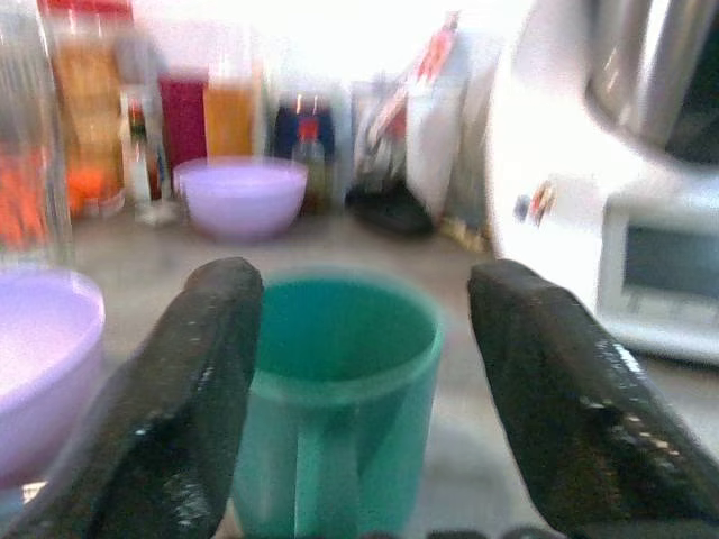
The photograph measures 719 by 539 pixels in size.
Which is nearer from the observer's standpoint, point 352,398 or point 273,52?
point 352,398

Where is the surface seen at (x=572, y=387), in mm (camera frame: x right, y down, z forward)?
(29, 17, 61)

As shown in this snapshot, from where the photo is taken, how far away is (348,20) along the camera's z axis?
22.69 inches

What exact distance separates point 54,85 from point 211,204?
0.336 m

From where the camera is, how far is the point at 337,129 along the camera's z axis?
576 mm

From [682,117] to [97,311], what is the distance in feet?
1.240

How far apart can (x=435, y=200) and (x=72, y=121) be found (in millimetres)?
471

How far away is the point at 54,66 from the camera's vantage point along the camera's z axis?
0.574 meters

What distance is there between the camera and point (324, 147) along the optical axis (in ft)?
1.845

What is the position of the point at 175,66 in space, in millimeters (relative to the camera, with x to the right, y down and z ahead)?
(-262, -282, 649)

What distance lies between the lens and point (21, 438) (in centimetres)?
16.9

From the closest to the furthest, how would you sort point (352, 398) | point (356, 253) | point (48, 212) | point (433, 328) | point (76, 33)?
point (352, 398) < point (433, 328) < point (48, 212) < point (356, 253) < point (76, 33)

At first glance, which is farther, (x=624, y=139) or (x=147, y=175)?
(x=147, y=175)

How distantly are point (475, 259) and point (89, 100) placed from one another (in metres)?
0.512

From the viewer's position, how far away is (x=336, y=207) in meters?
0.597

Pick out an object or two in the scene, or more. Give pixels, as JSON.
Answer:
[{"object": "teal mug", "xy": [337, 392]}]

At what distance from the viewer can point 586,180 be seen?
324mm

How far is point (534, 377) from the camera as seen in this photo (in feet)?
0.228
